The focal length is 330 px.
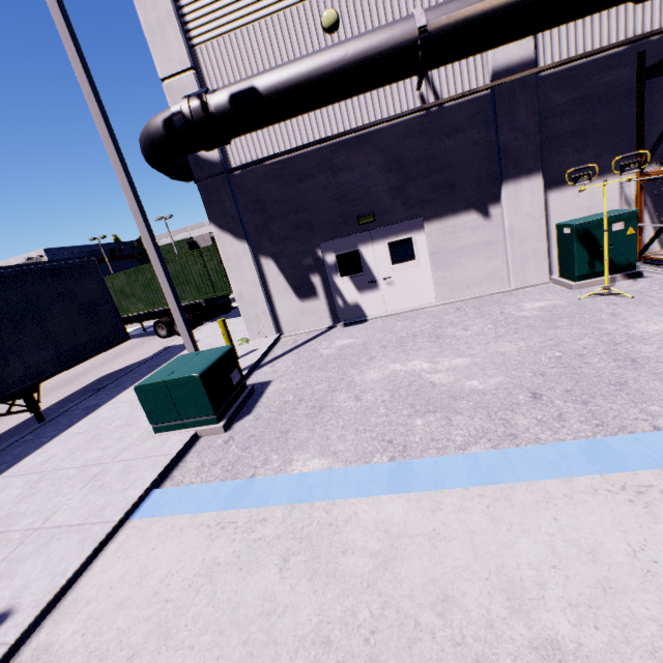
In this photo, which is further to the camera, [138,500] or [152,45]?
[152,45]

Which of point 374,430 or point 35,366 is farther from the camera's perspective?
point 35,366

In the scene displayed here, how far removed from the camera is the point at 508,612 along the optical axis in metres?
2.28

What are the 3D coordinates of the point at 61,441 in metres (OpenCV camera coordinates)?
(-5.54, 2.26, 6.80)

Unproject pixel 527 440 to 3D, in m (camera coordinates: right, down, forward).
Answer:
(2.25, 1.25, 3.80)

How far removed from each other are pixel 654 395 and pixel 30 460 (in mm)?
10050

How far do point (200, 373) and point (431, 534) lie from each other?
418cm

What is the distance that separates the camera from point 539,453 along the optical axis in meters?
3.53

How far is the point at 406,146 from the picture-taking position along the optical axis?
8664 millimetres

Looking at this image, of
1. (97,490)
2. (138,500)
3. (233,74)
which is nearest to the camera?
(138,500)

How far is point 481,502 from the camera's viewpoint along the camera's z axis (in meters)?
3.14

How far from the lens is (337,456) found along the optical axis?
439 cm

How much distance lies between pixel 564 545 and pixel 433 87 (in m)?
9.54

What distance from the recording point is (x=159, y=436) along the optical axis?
19.4 ft

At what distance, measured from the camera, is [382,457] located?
163 inches

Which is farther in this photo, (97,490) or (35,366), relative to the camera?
(35,366)

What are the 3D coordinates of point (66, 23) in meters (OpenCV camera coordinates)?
(-4.47, -5.20, 5.59)

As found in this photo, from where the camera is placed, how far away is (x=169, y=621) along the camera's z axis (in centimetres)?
282

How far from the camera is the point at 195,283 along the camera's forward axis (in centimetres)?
1498

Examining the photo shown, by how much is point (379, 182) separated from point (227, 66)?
4.94 metres

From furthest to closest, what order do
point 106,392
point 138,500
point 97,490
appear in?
point 106,392 → point 97,490 → point 138,500

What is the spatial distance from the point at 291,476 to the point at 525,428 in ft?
9.61

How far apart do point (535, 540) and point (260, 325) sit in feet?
29.6
